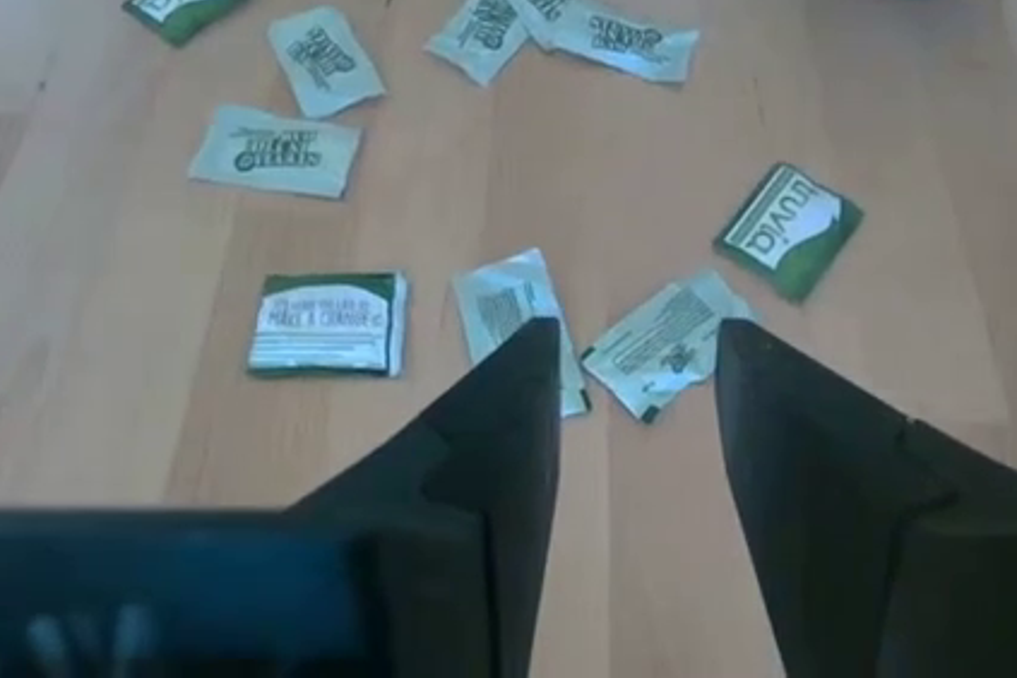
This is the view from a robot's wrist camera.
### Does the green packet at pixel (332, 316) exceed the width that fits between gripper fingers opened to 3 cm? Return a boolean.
true

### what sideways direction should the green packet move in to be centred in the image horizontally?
right

